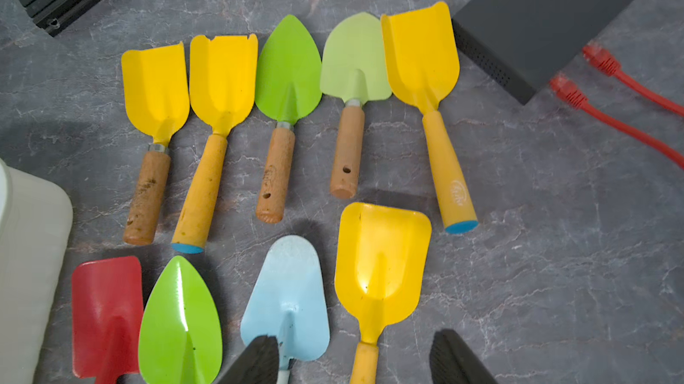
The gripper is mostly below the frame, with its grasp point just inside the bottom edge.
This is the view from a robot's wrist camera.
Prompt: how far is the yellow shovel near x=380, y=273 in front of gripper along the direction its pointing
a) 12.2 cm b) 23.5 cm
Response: a

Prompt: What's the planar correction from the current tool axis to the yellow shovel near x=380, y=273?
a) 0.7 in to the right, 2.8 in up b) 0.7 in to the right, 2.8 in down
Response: b

